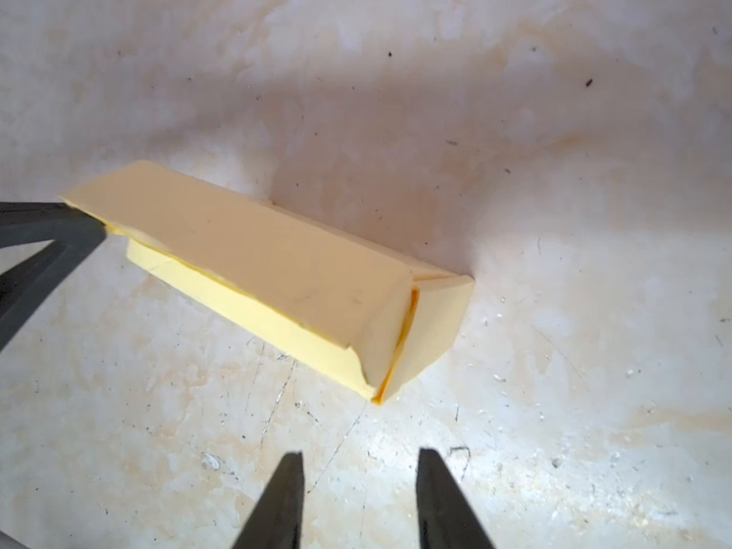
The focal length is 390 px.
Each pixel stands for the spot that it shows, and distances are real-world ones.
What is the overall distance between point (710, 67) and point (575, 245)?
88mm

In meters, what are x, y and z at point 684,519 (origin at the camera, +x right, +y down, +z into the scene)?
(0.144, 0.103, 0.187)

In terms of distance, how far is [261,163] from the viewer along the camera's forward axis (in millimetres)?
281

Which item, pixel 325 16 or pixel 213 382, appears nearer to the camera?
pixel 325 16

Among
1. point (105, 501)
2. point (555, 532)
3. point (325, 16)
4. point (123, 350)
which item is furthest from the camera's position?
point (105, 501)

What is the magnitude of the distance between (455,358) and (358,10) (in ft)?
0.684

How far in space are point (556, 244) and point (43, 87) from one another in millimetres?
522

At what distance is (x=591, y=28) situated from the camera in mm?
188

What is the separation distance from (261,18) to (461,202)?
19.5 cm

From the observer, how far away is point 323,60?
0.253 meters

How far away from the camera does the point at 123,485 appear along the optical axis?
0.374m

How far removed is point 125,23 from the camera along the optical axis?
34.1 centimetres

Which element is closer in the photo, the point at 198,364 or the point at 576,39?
the point at 576,39

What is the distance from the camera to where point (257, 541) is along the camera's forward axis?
70mm

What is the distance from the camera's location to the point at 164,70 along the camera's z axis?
0.321 m

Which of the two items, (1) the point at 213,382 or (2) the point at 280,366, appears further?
(1) the point at 213,382

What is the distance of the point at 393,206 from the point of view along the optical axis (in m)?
0.238

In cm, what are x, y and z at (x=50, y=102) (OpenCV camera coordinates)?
(-33.7, -17.3, 40.0)

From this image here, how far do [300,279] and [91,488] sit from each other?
1.391 ft

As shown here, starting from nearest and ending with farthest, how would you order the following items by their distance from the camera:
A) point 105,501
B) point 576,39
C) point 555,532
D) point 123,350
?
point 576,39 → point 555,532 → point 123,350 → point 105,501

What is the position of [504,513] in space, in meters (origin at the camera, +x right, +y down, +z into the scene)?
(0.075, 0.121, 0.221)

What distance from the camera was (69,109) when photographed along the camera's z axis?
0.387m

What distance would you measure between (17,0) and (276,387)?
20.37 inches
